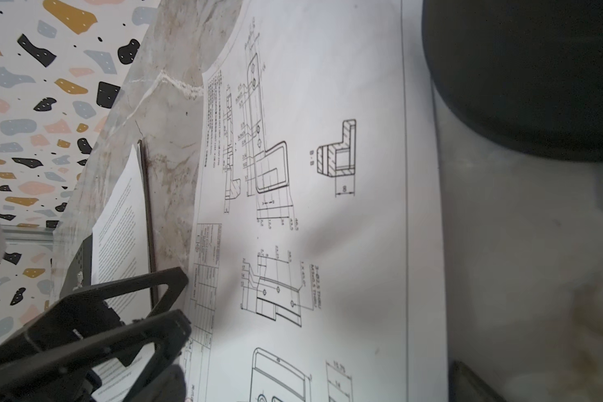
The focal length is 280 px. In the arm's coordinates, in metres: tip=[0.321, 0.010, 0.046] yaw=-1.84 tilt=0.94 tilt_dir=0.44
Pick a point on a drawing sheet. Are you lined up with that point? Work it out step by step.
Drawing sheet: pixel (312, 358)
Where the gripper would land if lowered vertically: (358, 359)
Error right in the picture ≈ -0.027 m
Error up in the picture ≈ -0.004 m
Picture right, in the arm's axes = (cos(yaw), sin(yaw)) = (cos(-1.84), sin(-1.84)) = (-0.266, -0.964)
Picture up, in the arm's axes = (-sin(yaw), cos(yaw)) = (0.964, -0.266)
Move = error right × picture right + error up × picture up = -0.027 × (-0.266, -0.964) + (-0.004) × (0.964, -0.266) = (0.003, 0.027) m
Goal = tip + move = (0.321, 0.010) + (0.003, 0.027) = (0.324, 0.037) m
Length of the move = √(0.003² + 0.027²) = 0.027 m
Lined up (within 0.02 m)? 0.027 ≥ 0.02, so no
